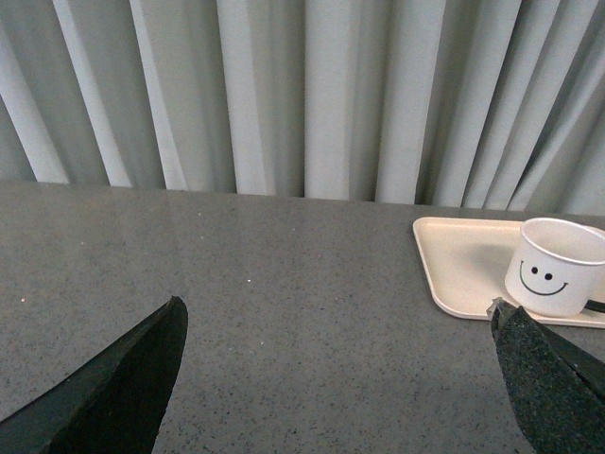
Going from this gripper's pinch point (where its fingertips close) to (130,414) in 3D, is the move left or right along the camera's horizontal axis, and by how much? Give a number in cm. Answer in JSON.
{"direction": "left", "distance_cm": 4.3}

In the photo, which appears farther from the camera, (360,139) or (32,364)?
(360,139)

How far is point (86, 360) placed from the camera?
1.234 feet

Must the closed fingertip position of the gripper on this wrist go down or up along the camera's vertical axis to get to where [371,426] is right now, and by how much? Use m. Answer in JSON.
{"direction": "down", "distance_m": 0.143}

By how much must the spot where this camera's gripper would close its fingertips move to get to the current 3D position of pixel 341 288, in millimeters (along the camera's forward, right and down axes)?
(373, 41, 48)

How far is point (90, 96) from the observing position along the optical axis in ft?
2.014

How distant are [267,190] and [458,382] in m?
0.455

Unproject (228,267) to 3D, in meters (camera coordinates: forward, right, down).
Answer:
(0.511, -0.099, 0.047)

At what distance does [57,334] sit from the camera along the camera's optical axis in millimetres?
406

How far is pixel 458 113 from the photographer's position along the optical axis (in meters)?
0.581

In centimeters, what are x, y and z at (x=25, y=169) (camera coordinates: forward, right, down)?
(74.8, -55.4, -12.6)

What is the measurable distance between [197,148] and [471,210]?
0.497 meters

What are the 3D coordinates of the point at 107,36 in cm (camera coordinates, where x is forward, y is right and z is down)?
(58.0, -30.2, -30.4)

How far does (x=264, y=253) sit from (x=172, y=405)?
0.249 metres

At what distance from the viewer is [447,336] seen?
40.6cm

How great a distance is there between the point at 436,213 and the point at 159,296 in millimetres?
459

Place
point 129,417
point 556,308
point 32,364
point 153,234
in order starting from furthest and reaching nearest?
1. point 153,234
2. point 556,308
3. point 32,364
4. point 129,417

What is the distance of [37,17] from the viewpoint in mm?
579

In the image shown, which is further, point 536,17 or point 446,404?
point 536,17

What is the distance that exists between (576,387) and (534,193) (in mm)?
680

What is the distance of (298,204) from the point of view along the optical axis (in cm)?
67.4

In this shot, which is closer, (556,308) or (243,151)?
(556,308)

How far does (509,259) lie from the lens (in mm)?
528

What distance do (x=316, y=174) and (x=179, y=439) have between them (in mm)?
468

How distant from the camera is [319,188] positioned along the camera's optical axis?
0.683m

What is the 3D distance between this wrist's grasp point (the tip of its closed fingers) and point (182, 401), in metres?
0.294

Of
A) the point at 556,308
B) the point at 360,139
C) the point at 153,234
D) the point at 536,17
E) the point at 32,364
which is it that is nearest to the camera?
the point at 32,364
